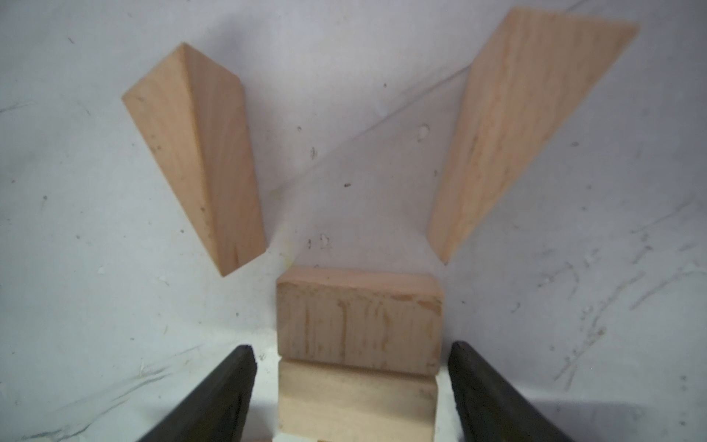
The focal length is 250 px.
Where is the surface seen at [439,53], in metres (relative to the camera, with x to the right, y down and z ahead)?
(0.031, -0.053, 0.086)

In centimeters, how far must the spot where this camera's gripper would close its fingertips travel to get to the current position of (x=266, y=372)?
4.5

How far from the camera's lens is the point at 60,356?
131 millimetres

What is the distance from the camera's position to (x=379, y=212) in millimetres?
97

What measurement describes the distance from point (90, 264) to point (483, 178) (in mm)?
173

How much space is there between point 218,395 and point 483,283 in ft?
0.31

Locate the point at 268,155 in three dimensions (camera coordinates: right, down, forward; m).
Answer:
(-0.032, -0.023, 0.100)

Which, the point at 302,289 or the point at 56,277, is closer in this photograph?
the point at 302,289

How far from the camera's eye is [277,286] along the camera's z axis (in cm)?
9.2

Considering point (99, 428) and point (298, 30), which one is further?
point (99, 428)

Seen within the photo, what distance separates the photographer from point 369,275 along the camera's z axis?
9.7 centimetres

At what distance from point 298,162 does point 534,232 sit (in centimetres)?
9.1

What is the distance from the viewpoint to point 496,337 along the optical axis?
0.316ft

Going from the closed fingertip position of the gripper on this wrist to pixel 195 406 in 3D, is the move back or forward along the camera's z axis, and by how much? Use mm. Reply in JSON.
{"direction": "back", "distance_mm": 30}

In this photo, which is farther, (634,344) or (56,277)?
(56,277)

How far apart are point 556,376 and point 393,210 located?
3.37 inches

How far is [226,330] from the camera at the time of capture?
114mm

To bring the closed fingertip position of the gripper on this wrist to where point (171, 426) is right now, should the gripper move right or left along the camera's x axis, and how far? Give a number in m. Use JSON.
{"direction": "left", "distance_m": 0.044}

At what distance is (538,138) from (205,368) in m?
0.15

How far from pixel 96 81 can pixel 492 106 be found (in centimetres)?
15.6

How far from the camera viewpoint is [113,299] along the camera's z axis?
0.12 metres

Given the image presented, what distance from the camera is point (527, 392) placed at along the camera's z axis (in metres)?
0.10

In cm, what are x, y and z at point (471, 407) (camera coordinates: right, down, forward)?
(4.1, 5.9, 8.2)

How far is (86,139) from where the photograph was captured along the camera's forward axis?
0.368 feet

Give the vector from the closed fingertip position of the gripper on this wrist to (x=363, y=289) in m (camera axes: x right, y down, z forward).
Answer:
(0.004, -0.027, -0.008)
